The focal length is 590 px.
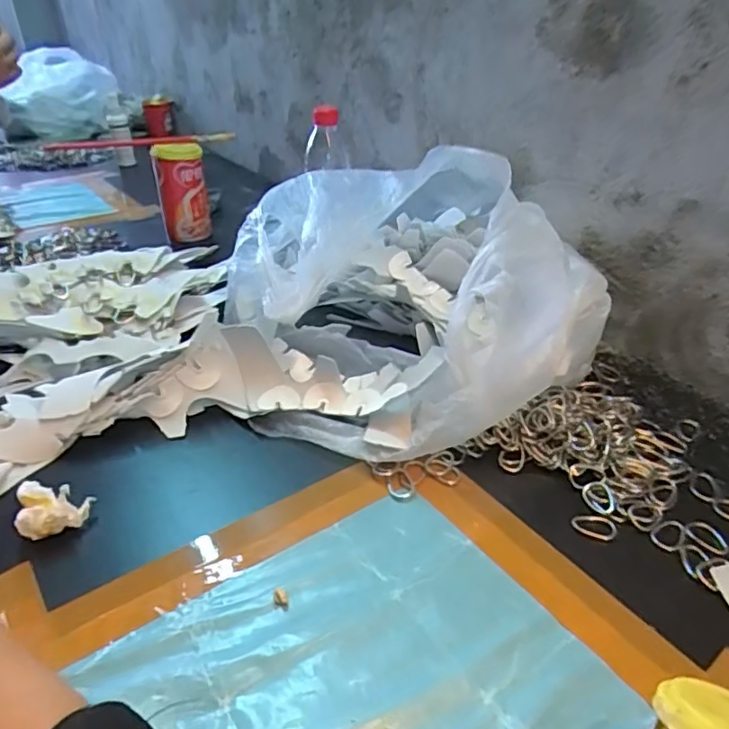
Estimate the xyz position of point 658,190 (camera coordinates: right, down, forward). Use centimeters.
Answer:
(26.5, -15.7, 53.6)

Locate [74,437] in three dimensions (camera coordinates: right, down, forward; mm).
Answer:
(-232, 59, 474)

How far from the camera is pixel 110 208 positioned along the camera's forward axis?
3.134 feet

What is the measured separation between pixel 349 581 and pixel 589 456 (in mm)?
210

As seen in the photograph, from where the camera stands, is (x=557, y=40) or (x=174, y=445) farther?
(x=557, y=40)

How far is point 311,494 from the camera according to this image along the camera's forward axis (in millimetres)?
435

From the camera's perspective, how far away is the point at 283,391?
19.71 inches

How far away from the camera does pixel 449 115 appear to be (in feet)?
2.290

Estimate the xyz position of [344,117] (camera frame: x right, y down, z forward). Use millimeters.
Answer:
(-30, -364, 874)

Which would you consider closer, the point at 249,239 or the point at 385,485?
the point at 385,485

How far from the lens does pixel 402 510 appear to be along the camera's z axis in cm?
42.3

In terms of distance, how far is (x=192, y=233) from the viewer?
0.818m

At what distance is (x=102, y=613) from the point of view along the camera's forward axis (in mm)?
352

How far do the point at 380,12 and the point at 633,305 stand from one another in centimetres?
50.0

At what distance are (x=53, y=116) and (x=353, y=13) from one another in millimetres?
783

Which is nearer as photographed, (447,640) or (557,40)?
(447,640)

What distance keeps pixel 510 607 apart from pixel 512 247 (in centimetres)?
26.4

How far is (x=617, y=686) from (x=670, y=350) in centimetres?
35.6

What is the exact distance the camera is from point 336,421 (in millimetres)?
492

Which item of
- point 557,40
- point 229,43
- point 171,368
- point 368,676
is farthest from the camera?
point 229,43

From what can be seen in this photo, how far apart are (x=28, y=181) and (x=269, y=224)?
0.701 meters

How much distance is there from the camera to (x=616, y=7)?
515mm

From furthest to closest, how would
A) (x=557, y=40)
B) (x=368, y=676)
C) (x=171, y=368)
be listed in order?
(x=557, y=40) > (x=171, y=368) > (x=368, y=676)
